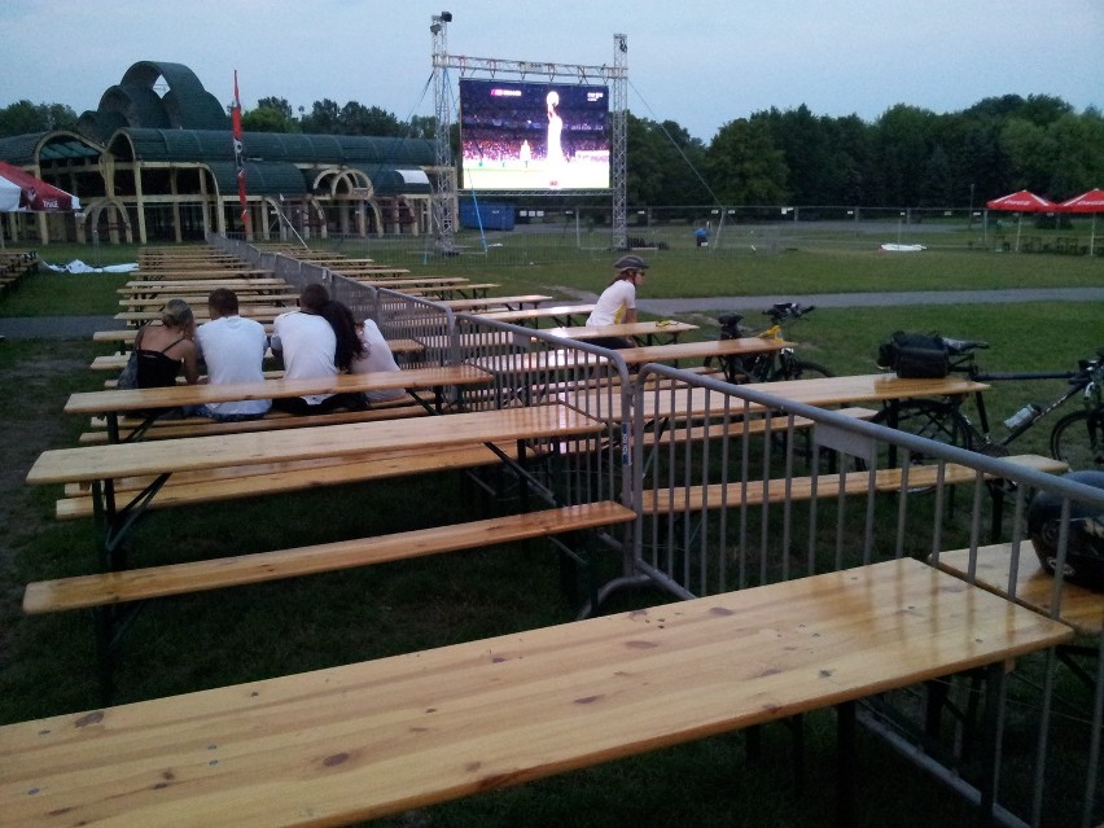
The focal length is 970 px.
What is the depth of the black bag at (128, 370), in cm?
669.1
